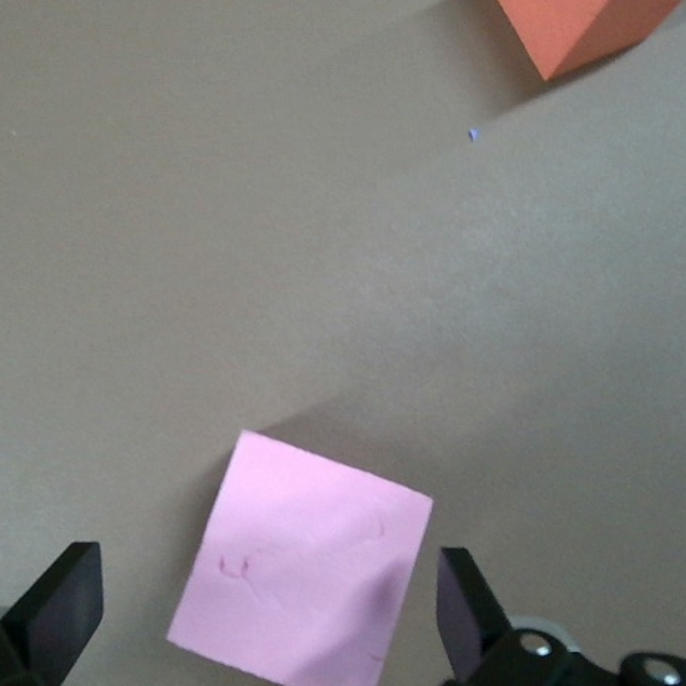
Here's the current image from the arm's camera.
At a constant speed, which of the orange block at <565, 34> or the pink block at <296, 586> would the camera reach later if heading straight for it?
a) the orange block
b) the pink block
a) the orange block
Turned upside down, would this picture show the orange block at <565, 34> on the gripper's right?
a) yes
b) no
b) no
Seen from the wrist camera, should the robot steer its gripper left or right to approach the orange block at <565, 34>?
a) left
b) right
b) right
Pulled directly away from the camera, would the pink block at <296, 586> lead the way ahead of the orange block at <565, 34>?
a) no
b) yes
a) no
